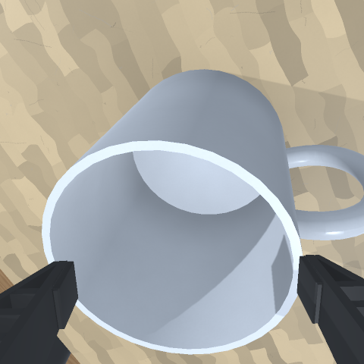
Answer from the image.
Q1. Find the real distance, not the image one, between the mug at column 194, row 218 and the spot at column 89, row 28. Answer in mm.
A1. 122 mm.

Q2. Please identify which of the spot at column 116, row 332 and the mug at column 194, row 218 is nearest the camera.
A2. The spot at column 116, row 332.

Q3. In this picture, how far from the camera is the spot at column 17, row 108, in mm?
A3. 227 mm.

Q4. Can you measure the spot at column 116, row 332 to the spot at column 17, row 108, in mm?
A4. 149 mm.

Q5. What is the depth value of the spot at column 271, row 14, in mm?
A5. 179 mm.

